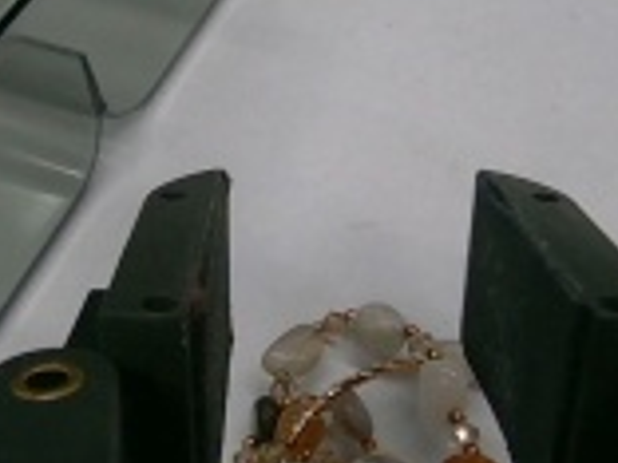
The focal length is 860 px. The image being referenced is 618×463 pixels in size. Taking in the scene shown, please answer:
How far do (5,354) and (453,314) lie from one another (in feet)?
0.243

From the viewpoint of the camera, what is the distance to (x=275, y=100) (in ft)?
0.556

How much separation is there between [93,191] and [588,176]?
9.0cm

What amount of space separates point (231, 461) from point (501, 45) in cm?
9.9

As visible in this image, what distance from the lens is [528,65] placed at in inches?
6.76

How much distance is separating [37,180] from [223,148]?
0.115 ft

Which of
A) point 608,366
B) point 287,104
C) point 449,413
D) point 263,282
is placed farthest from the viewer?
point 287,104

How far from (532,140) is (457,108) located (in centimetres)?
1.5

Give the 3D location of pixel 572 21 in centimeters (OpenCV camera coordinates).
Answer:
(5.4, -4.3, 17.7)

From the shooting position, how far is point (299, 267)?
0.486ft

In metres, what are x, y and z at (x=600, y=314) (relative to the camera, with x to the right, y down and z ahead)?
(0.024, 0.007, 0.071)

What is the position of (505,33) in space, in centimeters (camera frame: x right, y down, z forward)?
(4.0, -4.1, 17.7)

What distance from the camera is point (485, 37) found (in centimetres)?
17.6

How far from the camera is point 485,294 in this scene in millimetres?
97

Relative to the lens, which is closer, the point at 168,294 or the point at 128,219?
the point at 168,294

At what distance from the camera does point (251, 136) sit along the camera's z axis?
16.5cm

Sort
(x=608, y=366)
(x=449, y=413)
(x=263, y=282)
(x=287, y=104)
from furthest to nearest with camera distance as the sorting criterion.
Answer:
(x=287, y=104)
(x=263, y=282)
(x=449, y=413)
(x=608, y=366)

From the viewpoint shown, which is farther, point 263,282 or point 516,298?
point 263,282

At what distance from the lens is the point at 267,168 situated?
0.160 m

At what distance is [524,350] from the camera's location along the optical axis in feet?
0.280

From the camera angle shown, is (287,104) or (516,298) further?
(287,104)

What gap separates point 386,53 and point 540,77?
0.031 m

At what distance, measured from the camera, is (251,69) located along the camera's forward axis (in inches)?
6.87
